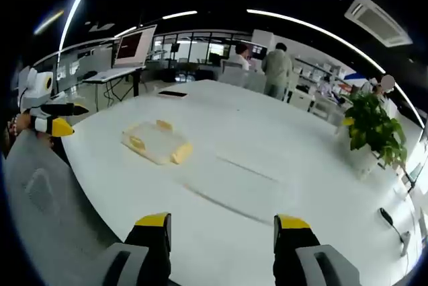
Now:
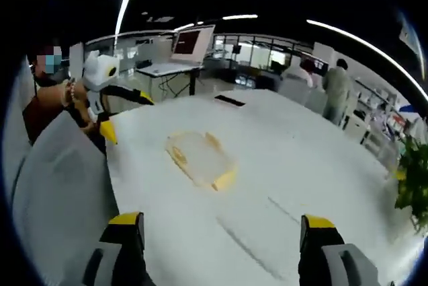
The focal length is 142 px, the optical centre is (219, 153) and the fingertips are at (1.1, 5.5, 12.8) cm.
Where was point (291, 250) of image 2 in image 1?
[263, 197]
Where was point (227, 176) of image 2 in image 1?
[184, 150]
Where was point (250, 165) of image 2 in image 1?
[203, 139]
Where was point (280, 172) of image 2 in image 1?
[232, 140]
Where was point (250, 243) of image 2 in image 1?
[221, 198]
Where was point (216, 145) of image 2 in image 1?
[168, 128]
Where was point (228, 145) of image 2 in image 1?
[179, 127]
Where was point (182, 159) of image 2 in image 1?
[141, 146]
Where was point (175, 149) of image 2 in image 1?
[133, 139]
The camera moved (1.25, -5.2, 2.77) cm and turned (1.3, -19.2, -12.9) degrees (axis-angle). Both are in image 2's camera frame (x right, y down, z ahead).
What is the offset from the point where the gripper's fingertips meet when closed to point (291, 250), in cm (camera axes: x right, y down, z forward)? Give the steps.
Match in image 1: (263, 197)
Lens distortion: too large to triangulate
Estimated depth ≈ 17.7 cm
Right of the camera ≈ 12.4 cm
Down from the camera ≈ 16.6 cm
From the fingertips = (right, down, depth) - fingertips = (12.4, 16.6, 17.7) - (1.1, 5.5, 12.8) = (11.3, 11.1, 4.9) cm
If I closed now, would that point be between the fingertips? no
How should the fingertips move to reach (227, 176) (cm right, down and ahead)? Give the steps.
Match in image 1: (184, 150)
Lens distortion: small
Without the rotation = (184, 150) rotated by (-1.3, 19.2, 12.9) degrees = (233, 151)
Parallax in y = 151 - 176 = -25 px
Pixels from centre = 151 - 153 = -2 px
Depth = (focal length × move down - pixels from centre × move ahead) / parallax = (142 × (-5.2) - (-2) × 2.77) / (-25) = (-738.4 - (-5.54)) / (-25) = -732.86 / (-25) = 29.3 cm
Right of the camera = (x - centre x) × depth / focal length = (227 - 219) × 29.3 / 142 = 1.7 cm
Down from the camera = (y - centre y) × depth / focal length = (176 - 153) × 29.3 / 142 = 4.7 cm
From the fingertips = (right, down, depth) - fingertips = (1.7, 4.7, 29.3) - (1.1, 5.5, 12.8) = (0.6, -0.8, 16.5) cm
If I closed now, would that point be between the fingertips? no
